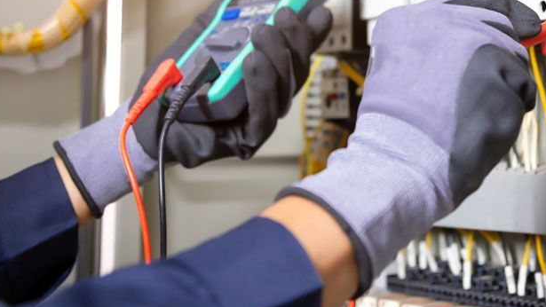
Input: What's the camera's distance to the spot at (391,92) in mm?
Output: about 711mm
Input: Of the two, the gray and black work glove at (426,119) and the yellow wire at (544,105), which is closest to the camera?
Output: the gray and black work glove
Input: the camera and the red test lead cable at (133,114) more than 2000mm apart? Yes or no?
Output: no
